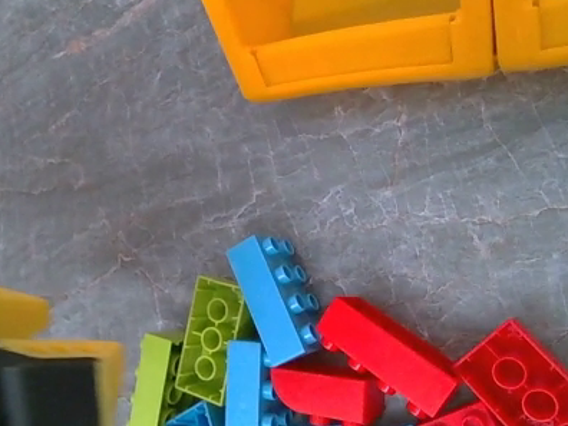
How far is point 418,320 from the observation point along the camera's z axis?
0.271 meters

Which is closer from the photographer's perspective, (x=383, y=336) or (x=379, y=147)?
(x=383, y=336)

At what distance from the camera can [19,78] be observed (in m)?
0.429

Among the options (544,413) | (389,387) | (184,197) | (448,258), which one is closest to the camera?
(544,413)

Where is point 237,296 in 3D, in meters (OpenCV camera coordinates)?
(-0.025, 0.045, 0.300)

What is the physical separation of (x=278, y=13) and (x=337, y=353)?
180 millimetres

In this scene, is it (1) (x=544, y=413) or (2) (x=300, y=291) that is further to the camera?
(2) (x=300, y=291)

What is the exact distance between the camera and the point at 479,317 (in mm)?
259

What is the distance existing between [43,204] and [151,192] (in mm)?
102

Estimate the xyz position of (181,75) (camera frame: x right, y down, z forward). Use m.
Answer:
(-0.065, -0.086, 0.356)

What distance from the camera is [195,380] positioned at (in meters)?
0.303

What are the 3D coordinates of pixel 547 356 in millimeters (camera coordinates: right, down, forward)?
(103, 56, 224)

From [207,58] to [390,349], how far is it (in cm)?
20.8

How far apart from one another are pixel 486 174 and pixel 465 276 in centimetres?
4.8

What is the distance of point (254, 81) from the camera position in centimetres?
28.5

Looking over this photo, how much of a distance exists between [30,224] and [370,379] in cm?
28.2

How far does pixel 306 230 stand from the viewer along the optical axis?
303 mm

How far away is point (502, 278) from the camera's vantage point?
25.7 cm

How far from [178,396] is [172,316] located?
0.050m

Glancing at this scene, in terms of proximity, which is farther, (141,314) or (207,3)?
(141,314)

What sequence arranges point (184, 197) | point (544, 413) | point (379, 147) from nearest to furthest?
point (544, 413) < point (379, 147) < point (184, 197)

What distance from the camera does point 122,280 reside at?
1.167 ft

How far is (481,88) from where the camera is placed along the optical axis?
274mm
